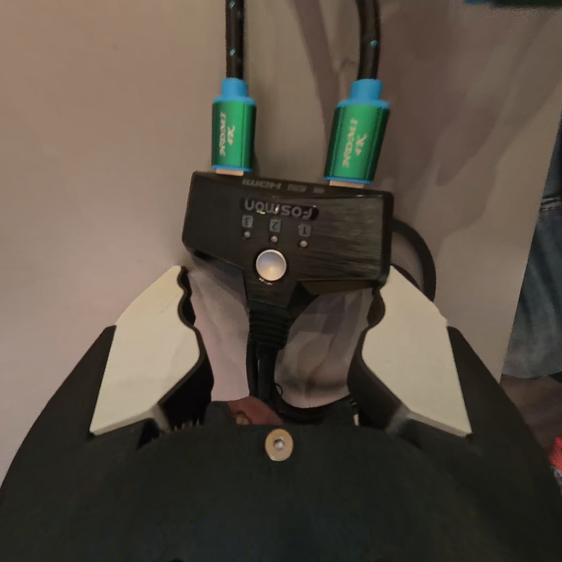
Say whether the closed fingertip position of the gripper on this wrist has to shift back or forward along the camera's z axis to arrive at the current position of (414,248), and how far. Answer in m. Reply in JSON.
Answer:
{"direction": "forward", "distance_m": 0.024}

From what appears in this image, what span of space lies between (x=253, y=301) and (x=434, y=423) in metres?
0.078

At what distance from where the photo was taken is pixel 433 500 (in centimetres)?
4.2

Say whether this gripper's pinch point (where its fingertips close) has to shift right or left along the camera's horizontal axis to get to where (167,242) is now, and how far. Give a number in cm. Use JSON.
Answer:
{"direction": "left", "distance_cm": 6.3}

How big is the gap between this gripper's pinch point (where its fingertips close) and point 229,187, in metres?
0.055

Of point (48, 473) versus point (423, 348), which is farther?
point (423, 348)

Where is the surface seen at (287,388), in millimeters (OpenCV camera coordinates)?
(5, 88, 194)

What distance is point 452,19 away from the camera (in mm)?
118

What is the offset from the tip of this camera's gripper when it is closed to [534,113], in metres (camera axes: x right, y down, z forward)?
(0.157, -0.094, 0.004)

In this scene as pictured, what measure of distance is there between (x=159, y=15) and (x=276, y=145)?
0.066 meters

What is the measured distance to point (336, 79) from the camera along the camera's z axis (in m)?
0.118

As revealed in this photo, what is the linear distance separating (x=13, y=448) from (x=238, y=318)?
0.177m

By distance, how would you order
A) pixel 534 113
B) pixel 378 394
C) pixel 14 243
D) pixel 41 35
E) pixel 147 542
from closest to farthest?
1. pixel 147 542
2. pixel 378 394
3. pixel 41 35
4. pixel 14 243
5. pixel 534 113

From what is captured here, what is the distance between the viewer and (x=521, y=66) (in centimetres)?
13.4

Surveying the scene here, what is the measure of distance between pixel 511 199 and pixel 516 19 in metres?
0.099

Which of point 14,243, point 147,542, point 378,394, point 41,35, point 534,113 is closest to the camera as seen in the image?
point 147,542

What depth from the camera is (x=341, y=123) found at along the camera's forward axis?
0.287 feet

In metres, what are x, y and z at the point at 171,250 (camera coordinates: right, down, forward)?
(-0.062, -0.017, 0.133)

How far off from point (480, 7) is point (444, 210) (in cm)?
9.9

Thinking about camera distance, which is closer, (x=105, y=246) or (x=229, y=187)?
(x=229, y=187)

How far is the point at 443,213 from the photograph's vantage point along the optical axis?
16.1 centimetres

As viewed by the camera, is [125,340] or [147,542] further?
[125,340]

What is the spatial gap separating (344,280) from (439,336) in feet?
0.123

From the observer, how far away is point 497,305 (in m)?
0.208

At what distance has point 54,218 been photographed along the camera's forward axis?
0.116m

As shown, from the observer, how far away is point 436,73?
12.7 centimetres

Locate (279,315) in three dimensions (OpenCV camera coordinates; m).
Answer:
(-0.001, 0.016, 0.111)
